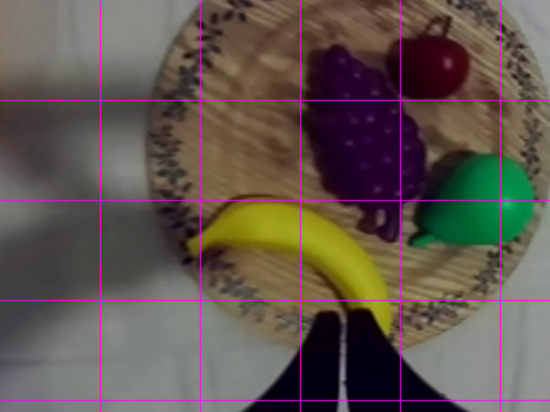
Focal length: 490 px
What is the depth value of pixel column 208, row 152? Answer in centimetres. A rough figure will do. 34 cm
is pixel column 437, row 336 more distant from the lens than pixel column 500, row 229 yes
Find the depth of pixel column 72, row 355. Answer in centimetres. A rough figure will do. 35 cm
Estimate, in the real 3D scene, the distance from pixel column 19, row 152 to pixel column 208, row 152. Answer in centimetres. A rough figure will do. 15 cm
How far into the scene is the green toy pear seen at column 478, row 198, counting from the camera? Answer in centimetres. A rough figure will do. 32 cm
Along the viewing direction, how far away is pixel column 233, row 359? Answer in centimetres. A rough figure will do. 36 cm
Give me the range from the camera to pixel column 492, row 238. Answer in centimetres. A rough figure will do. 32 cm
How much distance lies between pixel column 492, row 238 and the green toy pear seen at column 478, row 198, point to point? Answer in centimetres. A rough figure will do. 3 cm
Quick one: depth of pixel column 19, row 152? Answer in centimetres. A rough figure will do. 33 cm
